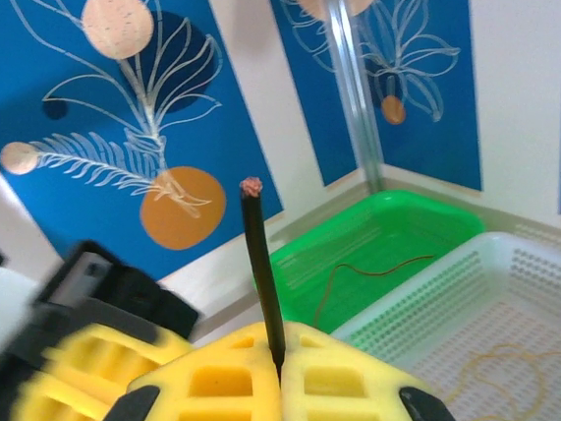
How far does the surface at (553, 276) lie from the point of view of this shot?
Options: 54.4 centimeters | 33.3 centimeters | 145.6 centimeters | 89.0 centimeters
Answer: 54.4 centimeters
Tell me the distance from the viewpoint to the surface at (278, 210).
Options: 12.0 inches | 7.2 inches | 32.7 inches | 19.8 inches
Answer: 32.7 inches
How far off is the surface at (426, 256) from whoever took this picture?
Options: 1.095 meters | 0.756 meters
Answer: 0.756 meters
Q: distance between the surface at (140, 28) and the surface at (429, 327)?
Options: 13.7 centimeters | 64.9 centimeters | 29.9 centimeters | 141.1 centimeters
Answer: 64.9 centimeters
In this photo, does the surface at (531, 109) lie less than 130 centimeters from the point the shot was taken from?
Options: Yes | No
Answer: Yes
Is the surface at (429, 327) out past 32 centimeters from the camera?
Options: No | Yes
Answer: Yes
